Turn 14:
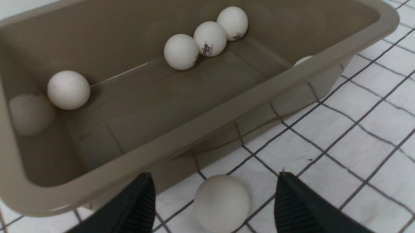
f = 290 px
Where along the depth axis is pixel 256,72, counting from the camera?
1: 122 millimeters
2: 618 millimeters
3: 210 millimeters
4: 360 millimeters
4
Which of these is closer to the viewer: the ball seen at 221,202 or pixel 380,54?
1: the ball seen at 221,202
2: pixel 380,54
1
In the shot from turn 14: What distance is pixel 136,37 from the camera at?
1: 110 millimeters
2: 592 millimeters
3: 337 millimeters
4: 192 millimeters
3
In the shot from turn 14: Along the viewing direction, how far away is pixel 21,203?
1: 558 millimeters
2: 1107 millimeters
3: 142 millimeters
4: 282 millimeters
3
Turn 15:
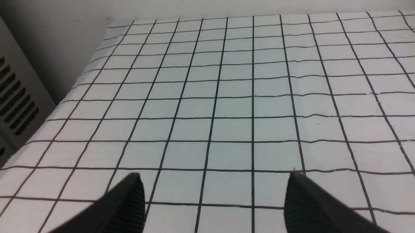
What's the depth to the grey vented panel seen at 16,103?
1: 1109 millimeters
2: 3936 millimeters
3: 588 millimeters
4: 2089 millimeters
3
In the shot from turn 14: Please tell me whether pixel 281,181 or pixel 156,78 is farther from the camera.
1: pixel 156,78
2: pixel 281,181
1
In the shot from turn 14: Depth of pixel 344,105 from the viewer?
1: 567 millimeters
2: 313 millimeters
2
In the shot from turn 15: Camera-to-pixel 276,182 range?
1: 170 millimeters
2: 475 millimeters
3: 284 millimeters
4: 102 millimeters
3
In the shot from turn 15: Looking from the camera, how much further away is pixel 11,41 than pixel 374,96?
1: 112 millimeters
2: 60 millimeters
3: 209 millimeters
3
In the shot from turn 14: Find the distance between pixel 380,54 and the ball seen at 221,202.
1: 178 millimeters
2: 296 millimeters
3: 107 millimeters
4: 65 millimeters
2
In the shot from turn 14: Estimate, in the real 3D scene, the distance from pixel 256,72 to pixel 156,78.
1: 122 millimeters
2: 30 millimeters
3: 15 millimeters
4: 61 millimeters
1
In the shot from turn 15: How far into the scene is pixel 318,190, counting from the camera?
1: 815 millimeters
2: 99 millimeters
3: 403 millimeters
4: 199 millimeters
2
